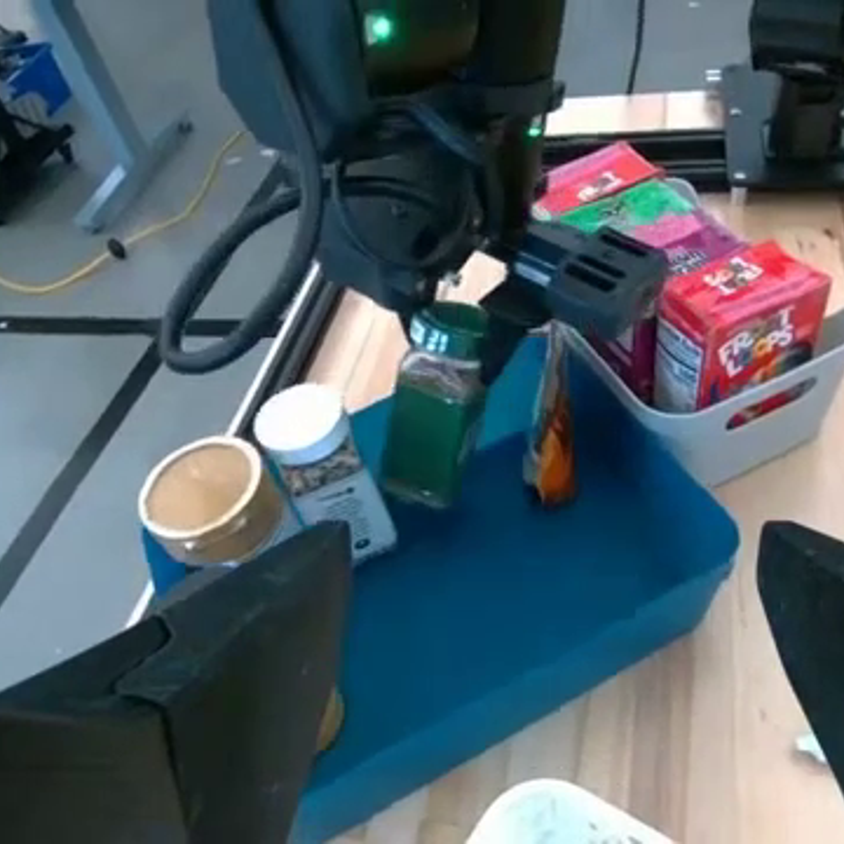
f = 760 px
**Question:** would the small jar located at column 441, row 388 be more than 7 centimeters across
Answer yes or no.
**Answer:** No.

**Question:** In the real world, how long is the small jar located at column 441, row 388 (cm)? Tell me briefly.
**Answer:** Looks like 10.9 centimeters.

